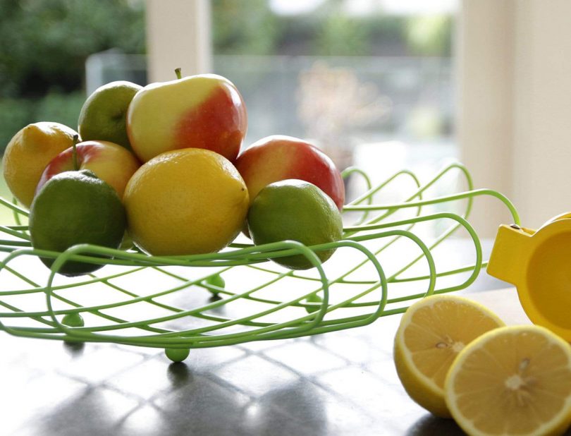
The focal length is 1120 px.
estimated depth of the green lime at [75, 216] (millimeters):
645
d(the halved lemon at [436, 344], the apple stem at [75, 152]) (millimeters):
256
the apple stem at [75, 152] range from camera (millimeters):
705
